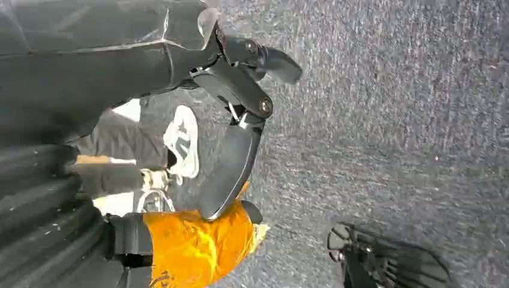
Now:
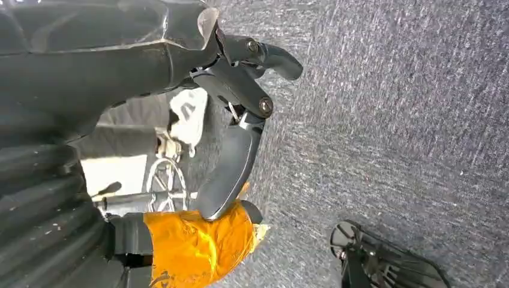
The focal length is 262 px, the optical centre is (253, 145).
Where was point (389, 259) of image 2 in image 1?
[386, 253]
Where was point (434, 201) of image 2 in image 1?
[417, 189]
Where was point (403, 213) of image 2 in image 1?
[391, 205]
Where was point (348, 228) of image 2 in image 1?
[342, 229]
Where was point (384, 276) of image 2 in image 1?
[385, 271]
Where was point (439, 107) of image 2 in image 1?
[405, 100]
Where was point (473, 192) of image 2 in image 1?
[450, 174]
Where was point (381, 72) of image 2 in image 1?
[349, 76]
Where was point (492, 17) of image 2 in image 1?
[434, 17]
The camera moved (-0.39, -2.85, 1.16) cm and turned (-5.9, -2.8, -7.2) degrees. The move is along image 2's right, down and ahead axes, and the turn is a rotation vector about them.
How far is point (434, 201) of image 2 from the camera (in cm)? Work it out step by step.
Match in image 1: (417, 189)
Lens distortion: small
Without the rotation = (417, 189) rotated by (5.9, 2.8, 7.2) degrees = (427, 184)
Parallax in y = 184 - 201 = -17 px
Pixels from centre = 184 - 145 = 39 px
Depth = (focal length * move down - pixels from centre * move ahead) / parallax = (262 * (-2.85) - 39 * 1.16) / (-17) = (-746.7 - 45.24) / (-17) = -791.94 / (-17) = 46.6 cm
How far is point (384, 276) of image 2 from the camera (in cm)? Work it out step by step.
Match in image 1: (385, 271)
Lens distortion: small
Without the rotation = (385, 271) rotated by (5.9, 2.8, 7.2) degrees = (380, 258)
Parallax in y = 258 - 276 = -18 px
Pixels from centre = 258 - 145 = 113 px
Depth = (focal length * move down - pixels from centre * move ahead) / parallax = (262 * (-2.85) - 113 * 1.16) / (-18) = (-746.7 - 131.08) / (-18) = -877.78 / (-18) = 48.8 cm
